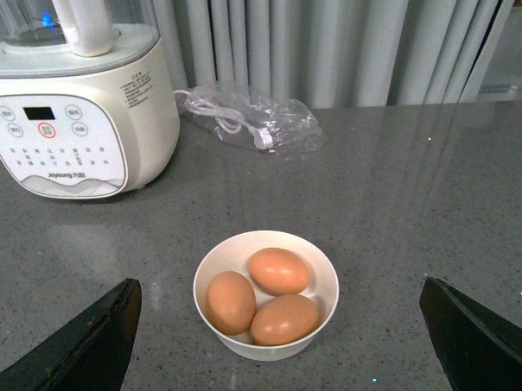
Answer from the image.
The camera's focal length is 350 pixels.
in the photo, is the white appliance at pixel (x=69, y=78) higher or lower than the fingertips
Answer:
higher
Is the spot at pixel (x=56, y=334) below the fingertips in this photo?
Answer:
yes
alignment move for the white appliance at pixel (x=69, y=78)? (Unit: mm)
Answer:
183 to the left and 15 up
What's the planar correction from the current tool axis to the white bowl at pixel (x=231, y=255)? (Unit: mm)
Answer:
23 to the left and 125 down
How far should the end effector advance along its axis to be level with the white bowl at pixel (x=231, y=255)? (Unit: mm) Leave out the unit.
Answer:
180
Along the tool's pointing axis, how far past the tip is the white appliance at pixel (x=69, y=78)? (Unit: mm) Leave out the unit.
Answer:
281
